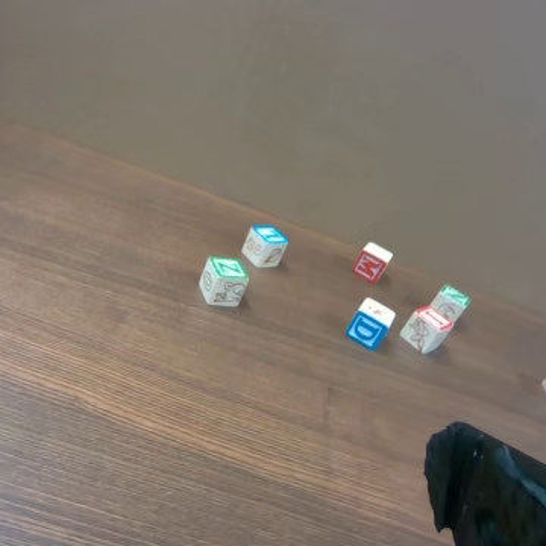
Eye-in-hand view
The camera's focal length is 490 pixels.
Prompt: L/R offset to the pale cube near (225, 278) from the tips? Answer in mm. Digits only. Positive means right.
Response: 14

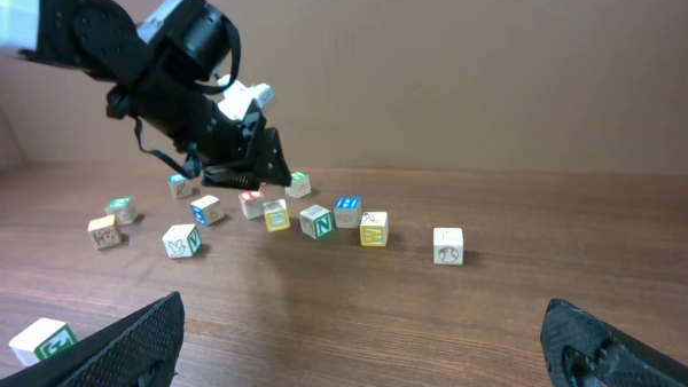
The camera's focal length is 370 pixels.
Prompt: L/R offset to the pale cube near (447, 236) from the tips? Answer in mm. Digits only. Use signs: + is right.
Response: 88

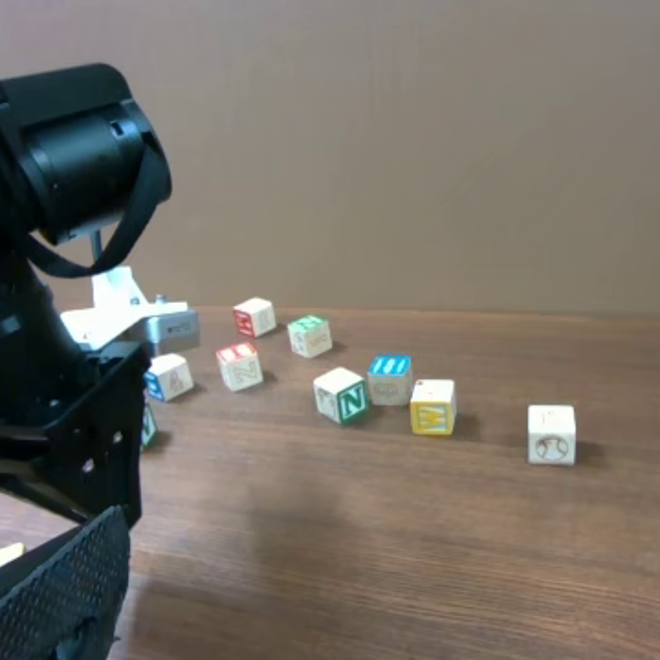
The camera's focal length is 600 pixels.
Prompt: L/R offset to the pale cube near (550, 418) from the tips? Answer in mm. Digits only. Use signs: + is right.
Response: 88

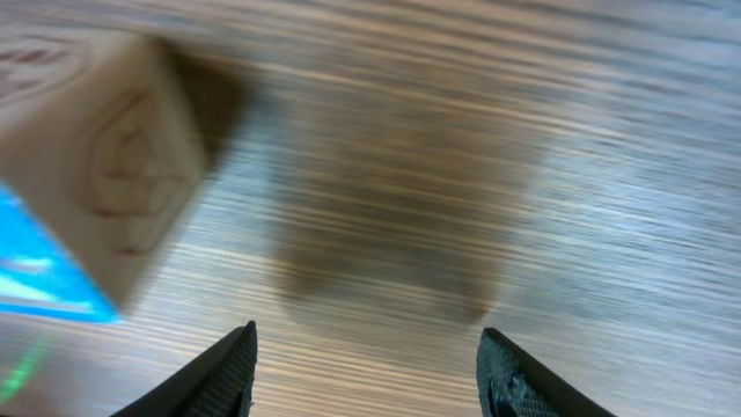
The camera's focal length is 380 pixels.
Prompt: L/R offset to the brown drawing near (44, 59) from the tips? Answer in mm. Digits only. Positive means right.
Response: -41

